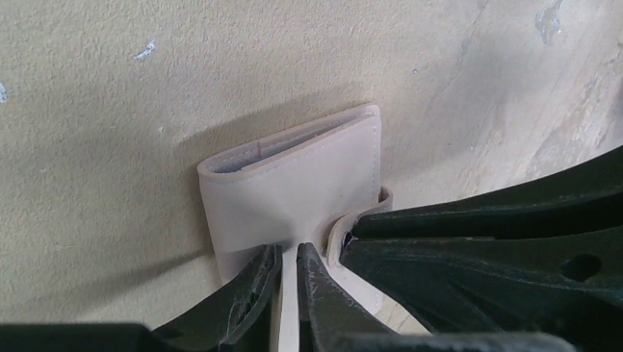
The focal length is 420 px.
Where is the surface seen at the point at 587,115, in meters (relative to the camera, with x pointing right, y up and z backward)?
(0.230, 0.050, -0.342)

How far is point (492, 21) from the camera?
208 millimetres

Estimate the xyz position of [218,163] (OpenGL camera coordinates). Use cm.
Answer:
(-3.1, 0.4, -13.6)

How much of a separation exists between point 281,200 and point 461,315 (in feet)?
0.241

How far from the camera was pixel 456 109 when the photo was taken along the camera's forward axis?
0.218 meters

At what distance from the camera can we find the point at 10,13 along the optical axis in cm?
9.2

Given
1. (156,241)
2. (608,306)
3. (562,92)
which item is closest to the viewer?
(608,306)

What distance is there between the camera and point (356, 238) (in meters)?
0.162

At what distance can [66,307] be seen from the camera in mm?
125

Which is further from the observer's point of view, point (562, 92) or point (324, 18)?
point (562, 92)

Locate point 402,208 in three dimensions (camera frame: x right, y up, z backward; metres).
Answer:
(0.048, -0.017, -0.220)

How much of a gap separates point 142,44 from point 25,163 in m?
0.043

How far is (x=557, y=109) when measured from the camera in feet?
0.980

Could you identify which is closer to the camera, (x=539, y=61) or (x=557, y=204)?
(x=557, y=204)

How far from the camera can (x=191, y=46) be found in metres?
0.119

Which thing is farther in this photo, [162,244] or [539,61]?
[539,61]

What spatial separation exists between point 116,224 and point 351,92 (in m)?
0.098

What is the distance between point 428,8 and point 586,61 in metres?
0.196

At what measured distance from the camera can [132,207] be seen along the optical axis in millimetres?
126

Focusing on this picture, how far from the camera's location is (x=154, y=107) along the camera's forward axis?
0.119 meters

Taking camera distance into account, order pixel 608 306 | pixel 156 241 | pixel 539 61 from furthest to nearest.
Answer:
pixel 539 61, pixel 156 241, pixel 608 306

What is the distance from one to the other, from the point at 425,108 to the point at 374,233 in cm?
7.4

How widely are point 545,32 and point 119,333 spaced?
0.922 feet
